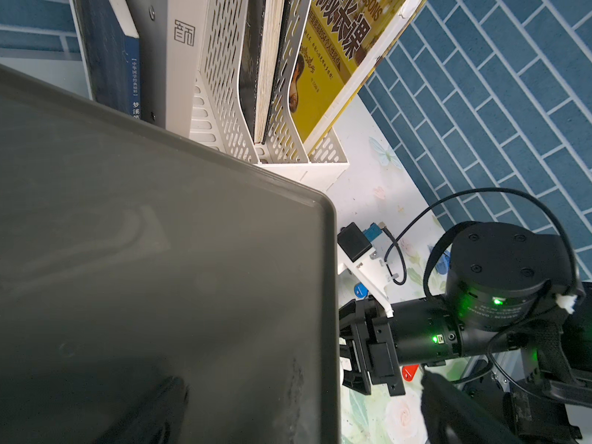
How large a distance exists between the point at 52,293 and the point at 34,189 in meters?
0.041

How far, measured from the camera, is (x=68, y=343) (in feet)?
0.294

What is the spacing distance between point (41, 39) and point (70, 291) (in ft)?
1.533

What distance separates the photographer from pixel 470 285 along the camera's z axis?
0.170 meters

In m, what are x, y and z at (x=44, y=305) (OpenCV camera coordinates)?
(-0.091, 0.028, 0.091)

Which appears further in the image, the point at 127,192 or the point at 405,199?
the point at 405,199

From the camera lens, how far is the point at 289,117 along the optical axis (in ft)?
1.305

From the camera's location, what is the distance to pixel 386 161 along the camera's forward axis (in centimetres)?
64.0

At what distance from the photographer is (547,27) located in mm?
459

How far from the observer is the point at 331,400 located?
114mm

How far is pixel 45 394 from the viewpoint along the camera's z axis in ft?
0.269

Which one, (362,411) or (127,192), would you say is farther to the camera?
(362,411)

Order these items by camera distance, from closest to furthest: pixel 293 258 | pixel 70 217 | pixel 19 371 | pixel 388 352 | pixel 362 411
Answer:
pixel 19 371, pixel 70 217, pixel 293 258, pixel 388 352, pixel 362 411

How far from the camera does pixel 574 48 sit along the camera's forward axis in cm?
44.2

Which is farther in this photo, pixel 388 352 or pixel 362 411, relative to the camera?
pixel 362 411

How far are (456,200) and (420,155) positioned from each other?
0.144m

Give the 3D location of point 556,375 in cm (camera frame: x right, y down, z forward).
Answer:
(19.7, 10.8, 17.5)

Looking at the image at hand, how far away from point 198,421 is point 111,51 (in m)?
0.273

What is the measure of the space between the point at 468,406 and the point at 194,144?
0.510ft

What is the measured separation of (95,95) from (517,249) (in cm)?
41.2

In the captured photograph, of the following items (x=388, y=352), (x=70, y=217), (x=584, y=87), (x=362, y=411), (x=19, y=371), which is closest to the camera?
(x=19, y=371)

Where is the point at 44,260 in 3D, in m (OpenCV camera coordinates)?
(-0.096, 0.014, 0.096)

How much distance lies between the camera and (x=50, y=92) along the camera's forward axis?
118 mm
